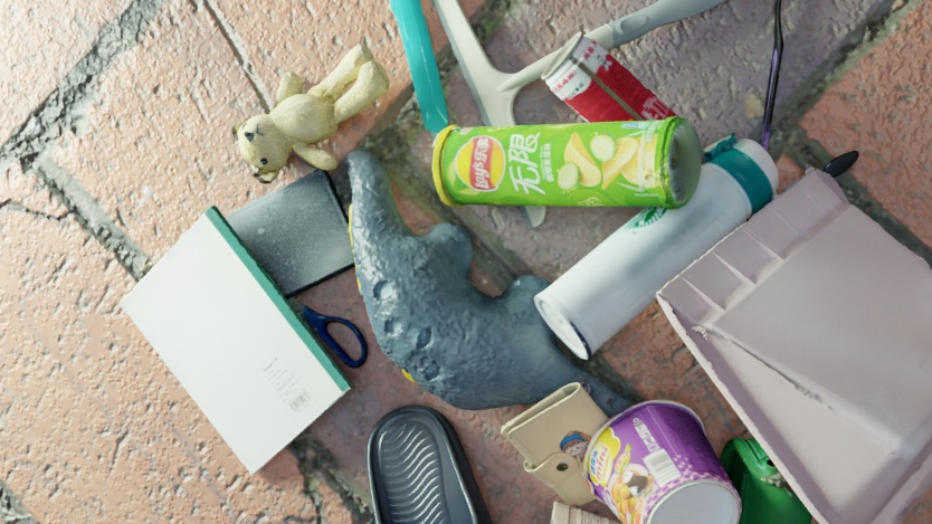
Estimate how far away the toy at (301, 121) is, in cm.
91.7
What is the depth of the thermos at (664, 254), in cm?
84.4
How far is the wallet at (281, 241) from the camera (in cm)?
94.2
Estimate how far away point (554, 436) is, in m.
0.863
